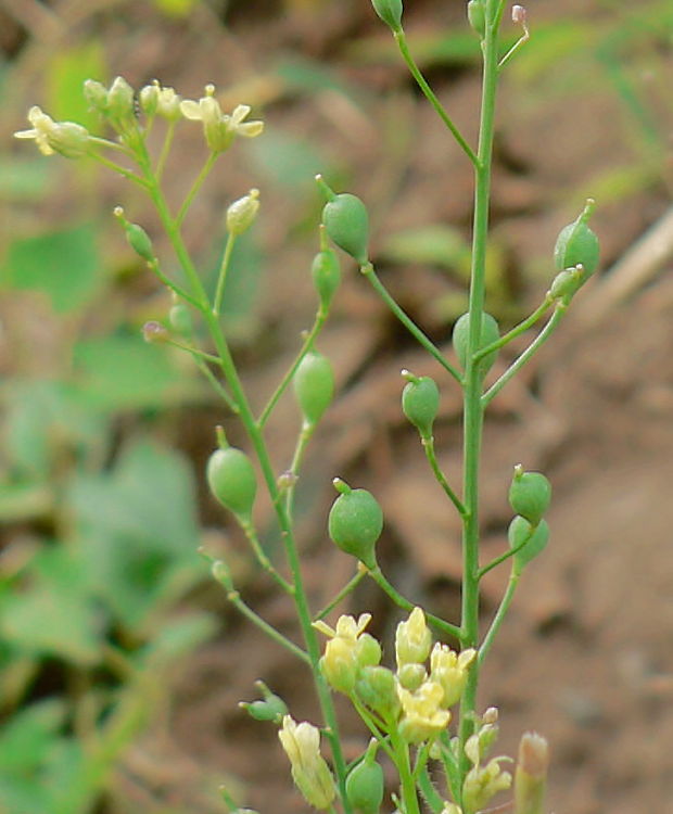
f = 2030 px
Edge to edge, the flower cluster located at (403, 686) spans 0.014 m.
From the viewpoint of this photo, the yellow flower located at (220, 121) is 0.211 m away.
